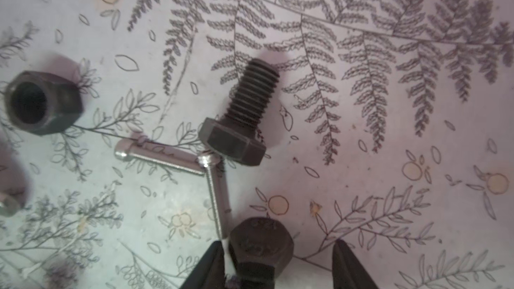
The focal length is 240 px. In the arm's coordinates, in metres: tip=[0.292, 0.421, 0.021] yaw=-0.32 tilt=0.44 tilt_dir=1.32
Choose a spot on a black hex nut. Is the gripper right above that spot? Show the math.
Black hex nut: pixel (43, 101)
Spot straight below the gripper: (280, 257)
Error right in the picture ~ -0.097 m
Error up in the picture ~ 0.058 m
Picture right, in the arm's axes = (cos(yaw), sin(yaw)) = (cos(-0.32), sin(-0.32)) = (0.949, -0.315)
Picture up, in the arm's axes = (-sin(yaw), cos(yaw)) = (0.315, 0.949)
Move = error right * picture right + error up * picture up = -0.097 * (0.949, -0.315) + 0.058 * (0.315, 0.949) = (-0.074, 0.086) m
New position = tip + move = (0.292, 0.421) + (-0.074, 0.086) = (0.218, 0.507) m
Distance to move = sqrt((-0.074)**2 + 0.086**2) = 0.113 m
Lined up (within 0.02 m)? 0.113 >= 0.02, so no
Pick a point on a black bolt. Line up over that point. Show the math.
Black bolt: pixel (229, 135)
Spot straight below the gripper: (280, 257)
Error right in the picture ~ -0.016 m
Error up in the picture ~ 0.047 m
Picture right, in the arm's axes = (cos(yaw), sin(yaw)) = (cos(-0.32), sin(-0.32)) = (0.949, -0.315)
Picture up, in the arm's axes = (-sin(yaw), cos(yaw)) = (0.315, 0.949)
Move = error right * picture right + error up * picture up = -0.016 * (0.949, -0.315) + 0.047 * (0.315, 0.949) = (0.000, 0.050) m
New position = tip + move = (0.292, 0.421) + (0.000, 0.050) = (0.292, 0.471) m
Distance to move = sqrt(0.000**2 + 0.050**2) = 0.050 m
Lined up before moving (within 0.02 m)? 0.050 >= 0.02, so no
